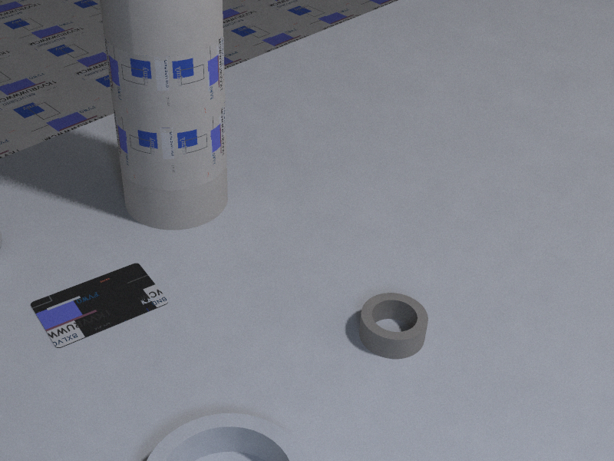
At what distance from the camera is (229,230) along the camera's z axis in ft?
2.150

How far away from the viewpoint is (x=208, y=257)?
62.7cm

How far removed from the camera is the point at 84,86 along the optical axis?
89.87 inches

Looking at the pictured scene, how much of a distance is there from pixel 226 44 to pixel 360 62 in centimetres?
171.0

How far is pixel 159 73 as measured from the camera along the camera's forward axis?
565 mm

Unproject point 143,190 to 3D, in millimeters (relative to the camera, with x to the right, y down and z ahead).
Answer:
(-131, -32, 634)

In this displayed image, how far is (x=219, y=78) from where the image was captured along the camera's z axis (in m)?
0.599

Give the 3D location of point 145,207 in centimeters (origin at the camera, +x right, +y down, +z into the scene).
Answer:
(-13.1, -1.9, 64.3)

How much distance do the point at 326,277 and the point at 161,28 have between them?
0.221m

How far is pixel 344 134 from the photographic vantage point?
2.564 ft

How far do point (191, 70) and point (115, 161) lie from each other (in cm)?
19.0

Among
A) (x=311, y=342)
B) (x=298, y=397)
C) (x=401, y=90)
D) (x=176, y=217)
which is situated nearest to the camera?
(x=298, y=397)

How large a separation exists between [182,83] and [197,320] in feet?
0.562

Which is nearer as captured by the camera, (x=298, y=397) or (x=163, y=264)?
(x=298, y=397)

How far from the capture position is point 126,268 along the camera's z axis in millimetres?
611

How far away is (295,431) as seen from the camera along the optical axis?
0.498 metres

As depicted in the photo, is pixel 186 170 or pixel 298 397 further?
pixel 186 170
